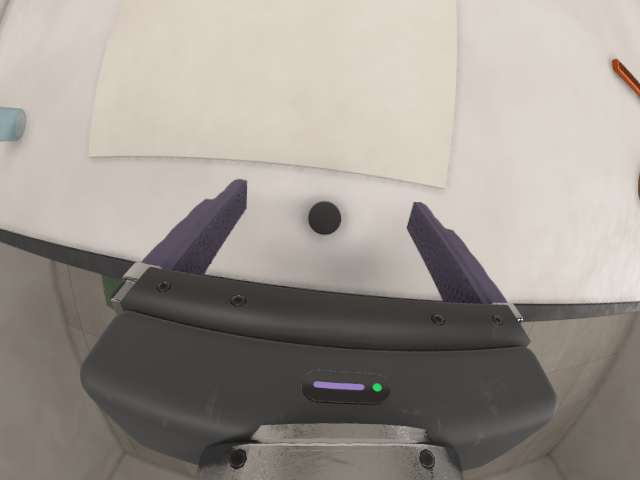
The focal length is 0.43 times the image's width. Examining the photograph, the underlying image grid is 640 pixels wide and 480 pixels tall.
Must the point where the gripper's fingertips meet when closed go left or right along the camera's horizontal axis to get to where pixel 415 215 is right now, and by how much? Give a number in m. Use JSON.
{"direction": "right", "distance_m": 0.064}

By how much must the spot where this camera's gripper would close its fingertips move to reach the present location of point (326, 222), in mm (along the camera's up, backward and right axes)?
(-10, -71, -1)

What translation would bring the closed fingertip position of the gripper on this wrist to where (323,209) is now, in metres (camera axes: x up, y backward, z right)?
(0.003, -0.068, -0.004)

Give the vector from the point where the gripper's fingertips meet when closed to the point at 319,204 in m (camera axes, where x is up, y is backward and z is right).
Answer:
(0.008, -0.067, -0.008)

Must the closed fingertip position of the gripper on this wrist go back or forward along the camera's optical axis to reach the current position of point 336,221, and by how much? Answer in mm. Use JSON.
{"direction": "forward", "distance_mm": 71}

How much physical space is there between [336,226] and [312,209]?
0.099 ft

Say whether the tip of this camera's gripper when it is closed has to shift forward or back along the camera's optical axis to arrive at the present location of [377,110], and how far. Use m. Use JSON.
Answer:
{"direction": "forward", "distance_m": 0.054}

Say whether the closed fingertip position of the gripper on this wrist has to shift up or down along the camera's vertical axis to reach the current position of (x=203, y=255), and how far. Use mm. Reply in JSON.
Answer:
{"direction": "down", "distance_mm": 35}

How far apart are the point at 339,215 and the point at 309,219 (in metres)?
0.031

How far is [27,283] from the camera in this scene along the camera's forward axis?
976 mm

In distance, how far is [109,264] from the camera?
298 mm

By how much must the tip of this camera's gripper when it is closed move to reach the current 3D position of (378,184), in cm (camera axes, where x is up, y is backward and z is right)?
(3.2, -7.7, 5.5)

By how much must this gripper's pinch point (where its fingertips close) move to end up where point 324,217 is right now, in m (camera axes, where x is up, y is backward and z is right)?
(-0.005, -0.070, -0.003)

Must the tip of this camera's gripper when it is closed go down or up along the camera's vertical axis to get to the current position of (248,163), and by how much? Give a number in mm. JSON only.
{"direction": "up", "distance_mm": 54}

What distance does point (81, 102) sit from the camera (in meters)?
0.247

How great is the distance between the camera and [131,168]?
0.275 meters

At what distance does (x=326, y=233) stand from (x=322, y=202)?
0.032 m

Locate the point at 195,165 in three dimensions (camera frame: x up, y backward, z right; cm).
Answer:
(8.3, -27.7, -14.0)

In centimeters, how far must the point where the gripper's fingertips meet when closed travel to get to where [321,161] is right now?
8.6

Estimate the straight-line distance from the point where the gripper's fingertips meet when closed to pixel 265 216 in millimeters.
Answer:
108
